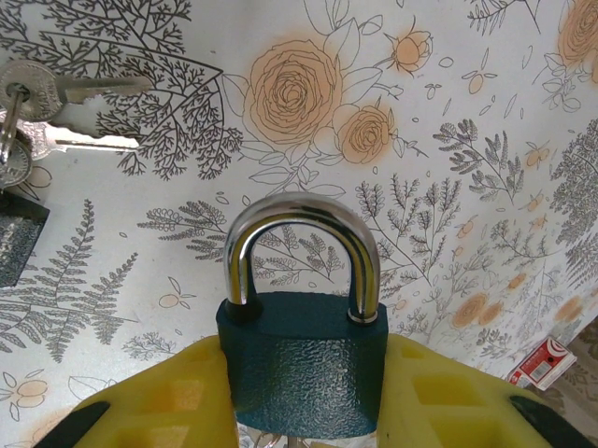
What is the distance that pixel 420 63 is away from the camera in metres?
0.157

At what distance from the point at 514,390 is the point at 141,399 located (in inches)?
2.64

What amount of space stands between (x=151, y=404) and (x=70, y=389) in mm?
133

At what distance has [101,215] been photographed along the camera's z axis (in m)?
0.130

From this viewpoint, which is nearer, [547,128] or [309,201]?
[309,201]

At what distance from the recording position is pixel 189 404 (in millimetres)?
70

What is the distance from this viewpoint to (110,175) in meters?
0.124

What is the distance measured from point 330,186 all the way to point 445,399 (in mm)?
113

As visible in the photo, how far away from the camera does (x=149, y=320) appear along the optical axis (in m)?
0.164

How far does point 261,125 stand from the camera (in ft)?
0.457

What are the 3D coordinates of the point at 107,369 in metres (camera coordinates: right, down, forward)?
(-0.090, 0.067, 0.168)

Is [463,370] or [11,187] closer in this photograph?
[463,370]

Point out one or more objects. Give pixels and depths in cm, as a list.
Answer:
- steel shackle (301,208): 7.1 cm
- floral worktop (448,141): 19.1 cm

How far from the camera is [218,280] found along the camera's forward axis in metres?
0.170

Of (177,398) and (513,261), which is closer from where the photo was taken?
(177,398)

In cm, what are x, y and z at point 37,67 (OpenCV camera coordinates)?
(-7.3, -4.3, 9.9)

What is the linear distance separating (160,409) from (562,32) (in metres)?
0.240

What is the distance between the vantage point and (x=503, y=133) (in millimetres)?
207
